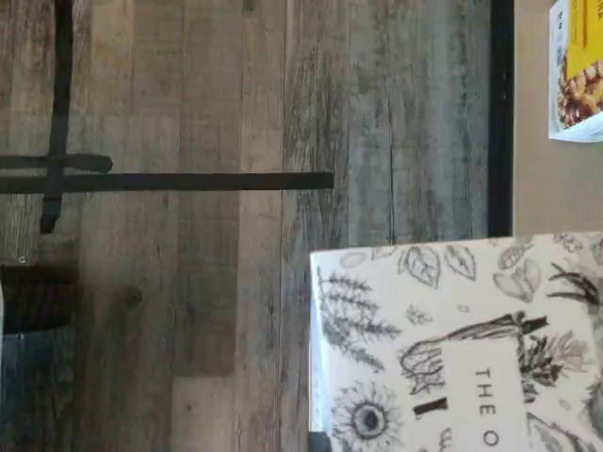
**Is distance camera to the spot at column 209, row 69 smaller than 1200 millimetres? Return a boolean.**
true

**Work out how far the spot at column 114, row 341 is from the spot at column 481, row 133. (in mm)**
452 millimetres

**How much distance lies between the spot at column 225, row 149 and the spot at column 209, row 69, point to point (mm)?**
90 millimetres

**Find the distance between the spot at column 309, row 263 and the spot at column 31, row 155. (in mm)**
317 millimetres

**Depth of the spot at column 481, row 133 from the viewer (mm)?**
626 millimetres

